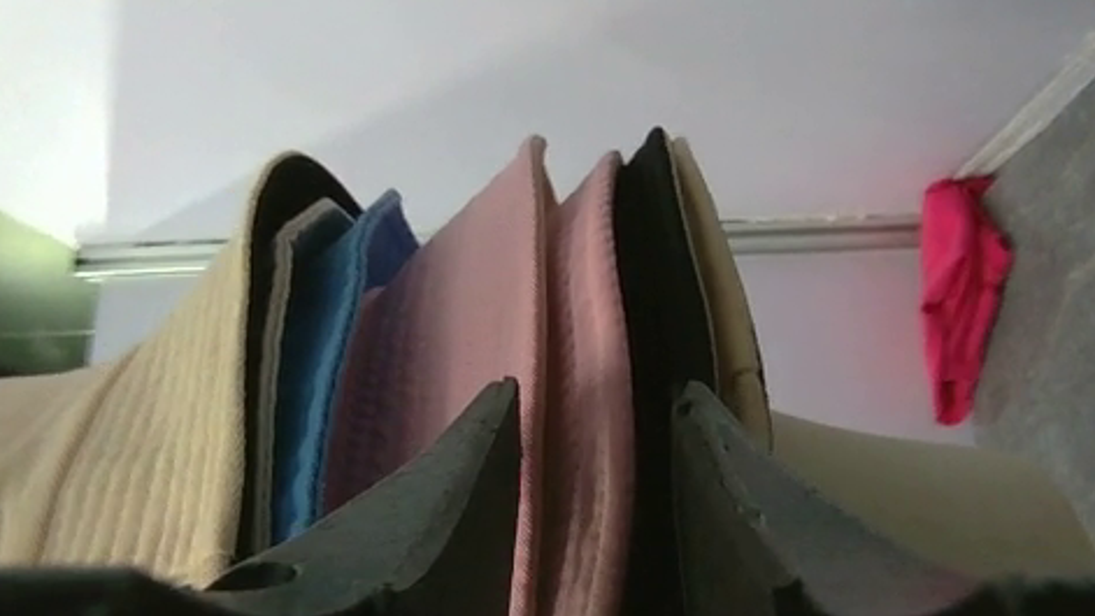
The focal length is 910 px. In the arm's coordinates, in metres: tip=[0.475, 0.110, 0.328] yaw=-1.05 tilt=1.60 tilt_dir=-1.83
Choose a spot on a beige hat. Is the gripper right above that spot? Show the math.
Beige hat: at (119, 461)
Where the gripper would land: (595, 410)
Error right in the image ≈ 0.032 m (measured in the arm's xy plane; from this camera angle, the point appears left of the landing spot)
Error up in the image ≈ 0.019 m (measured in the arm's xy plane; from this camera angle, the point appears below the landing spot)
Image right, in the arm's axes = (cos(yaw), sin(yaw)) = (cos(-1.05), sin(-1.05)) = (0.498, -0.867)
Image up, in the arm's axes = (-sin(yaw), cos(yaw)) = (0.867, 0.498)
Move = error right × image right + error up × image up = 0.032 × (0.498, -0.867) + 0.019 × (0.867, 0.498) = (0.032, -0.018) m
New position = tip + move = (0.475, 0.110) + (0.032, -0.018) = (0.507, 0.092) m
Distance to move = √(0.032² + (-0.018)²) = 0.037 m
Lined up (within 0.02 m)? 0.037 ≥ 0.02, so no
